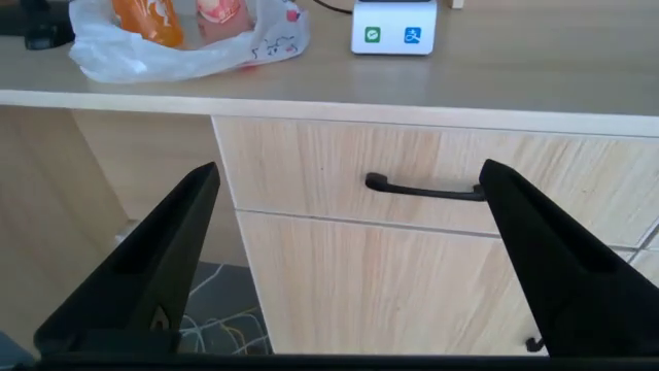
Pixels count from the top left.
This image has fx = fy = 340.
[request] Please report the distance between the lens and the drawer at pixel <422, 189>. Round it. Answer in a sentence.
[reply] Seen from the camera, the drawer at pixel <422, 189> lies at a depth of 36 centimetres.
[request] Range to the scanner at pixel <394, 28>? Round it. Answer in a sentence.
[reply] The photo places the scanner at pixel <394, 28> at a depth of 38 centimetres.
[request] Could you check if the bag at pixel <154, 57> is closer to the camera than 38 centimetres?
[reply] yes
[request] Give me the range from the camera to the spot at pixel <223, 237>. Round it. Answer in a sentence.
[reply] The spot at pixel <223, 237> appears at a camera distance of 116 centimetres.
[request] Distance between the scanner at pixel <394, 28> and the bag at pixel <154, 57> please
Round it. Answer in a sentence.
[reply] From the scanner at pixel <394, 28> to the bag at pixel <154, 57> it is 25 centimetres.
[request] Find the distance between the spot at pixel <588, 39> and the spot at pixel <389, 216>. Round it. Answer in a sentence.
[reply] Between the spot at pixel <588, 39> and the spot at pixel <389, 216>, the distance is 34 centimetres.
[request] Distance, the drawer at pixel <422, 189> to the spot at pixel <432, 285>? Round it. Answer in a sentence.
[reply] Taking depth into account, the drawer at pixel <422, 189> and the spot at pixel <432, 285> are 18 centimetres apart.
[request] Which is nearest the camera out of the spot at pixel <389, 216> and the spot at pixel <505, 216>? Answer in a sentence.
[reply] Between the spot at pixel <389, 216> and the spot at pixel <505, 216>, the one closer to the camera is the spot at pixel <505, 216>.
